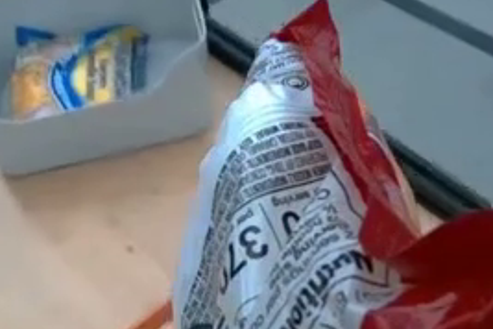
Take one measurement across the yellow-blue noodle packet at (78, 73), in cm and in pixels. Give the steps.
Actual span ~ 10.7 cm
Opposite edges: (13, 73), (144, 73)
Span in the image = 144 - 13 = 131 px
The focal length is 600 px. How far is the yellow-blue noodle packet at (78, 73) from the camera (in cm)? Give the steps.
Depth = focal length * actual span / span in the image = 600 * 10.7 / 131 = 49.0 cm
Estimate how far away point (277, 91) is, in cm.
10.1
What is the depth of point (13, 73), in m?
0.491
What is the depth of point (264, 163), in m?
0.095
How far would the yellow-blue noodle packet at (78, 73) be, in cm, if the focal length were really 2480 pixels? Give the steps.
Depth = focal length * actual span / span in the image = 2480 * 10.7 / 131 = 202.6 cm
